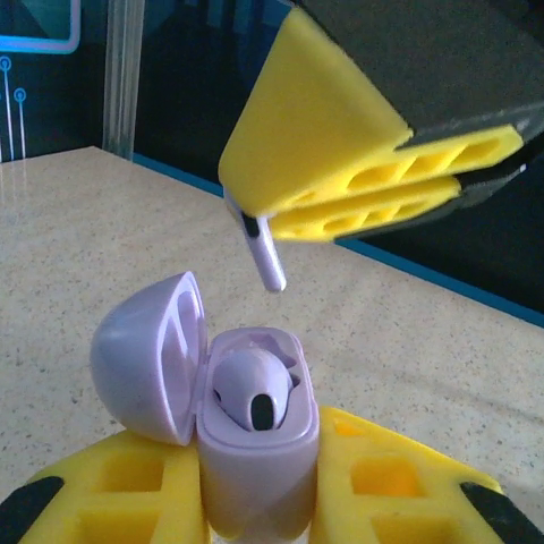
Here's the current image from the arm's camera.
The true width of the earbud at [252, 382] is 13 mm.
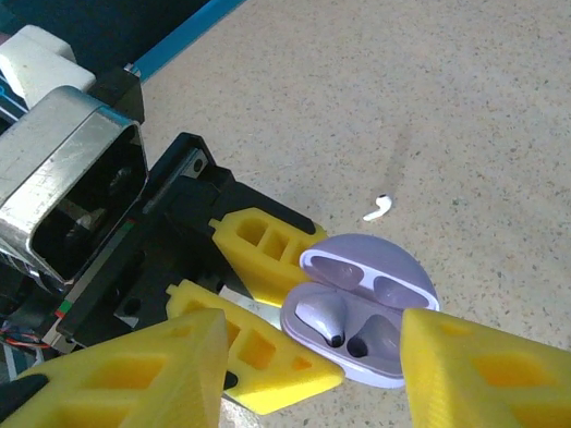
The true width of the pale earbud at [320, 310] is 16 mm.
